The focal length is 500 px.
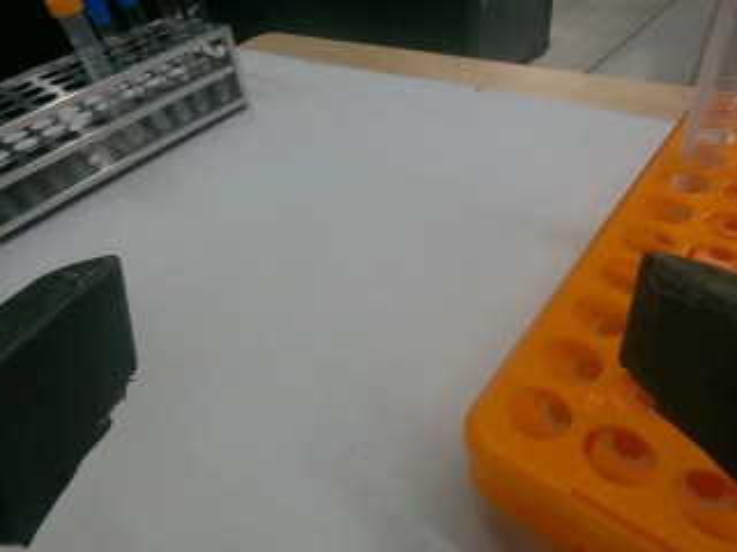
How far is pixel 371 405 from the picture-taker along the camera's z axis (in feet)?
0.698

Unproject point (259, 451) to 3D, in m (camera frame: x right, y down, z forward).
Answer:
(-0.045, 0.073, 0.204)

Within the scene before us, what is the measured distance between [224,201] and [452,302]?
0.605 ft

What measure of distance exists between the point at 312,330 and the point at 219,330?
0.049 m

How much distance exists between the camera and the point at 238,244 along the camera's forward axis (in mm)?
308

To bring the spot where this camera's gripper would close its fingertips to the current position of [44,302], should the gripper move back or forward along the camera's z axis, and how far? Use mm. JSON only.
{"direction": "back", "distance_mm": 44}

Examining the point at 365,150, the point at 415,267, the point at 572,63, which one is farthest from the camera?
the point at 572,63

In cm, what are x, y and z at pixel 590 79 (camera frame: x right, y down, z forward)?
(19.5, -17.3, 45.0)

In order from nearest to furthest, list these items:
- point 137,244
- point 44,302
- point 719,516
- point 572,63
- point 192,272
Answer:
1. point 44,302
2. point 719,516
3. point 192,272
4. point 137,244
5. point 572,63

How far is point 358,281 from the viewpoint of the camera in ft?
0.885

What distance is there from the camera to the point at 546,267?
0.848ft

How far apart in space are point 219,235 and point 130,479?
16.0 cm

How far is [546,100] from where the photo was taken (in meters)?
0.389

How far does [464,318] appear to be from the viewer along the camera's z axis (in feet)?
0.792

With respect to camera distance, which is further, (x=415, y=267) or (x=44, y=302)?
(x=415, y=267)

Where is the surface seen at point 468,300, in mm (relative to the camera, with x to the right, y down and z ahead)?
(49, 12, 250)

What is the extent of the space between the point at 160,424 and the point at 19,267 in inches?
7.42

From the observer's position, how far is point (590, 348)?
16.2cm

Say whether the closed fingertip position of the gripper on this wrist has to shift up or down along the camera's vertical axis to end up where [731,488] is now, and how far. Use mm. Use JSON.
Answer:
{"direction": "down", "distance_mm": 46}

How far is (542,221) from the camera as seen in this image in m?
0.285

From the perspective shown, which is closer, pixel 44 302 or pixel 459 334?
pixel 44 302

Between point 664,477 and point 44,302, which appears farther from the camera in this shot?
point 664,477

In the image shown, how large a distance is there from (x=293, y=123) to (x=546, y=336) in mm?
320

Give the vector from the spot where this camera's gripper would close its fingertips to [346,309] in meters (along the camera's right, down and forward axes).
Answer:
(-0.014, 0.011, 0.143)

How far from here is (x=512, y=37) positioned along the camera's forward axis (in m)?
1.740

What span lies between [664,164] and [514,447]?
0.160 m

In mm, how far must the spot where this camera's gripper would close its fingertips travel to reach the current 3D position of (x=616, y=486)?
79
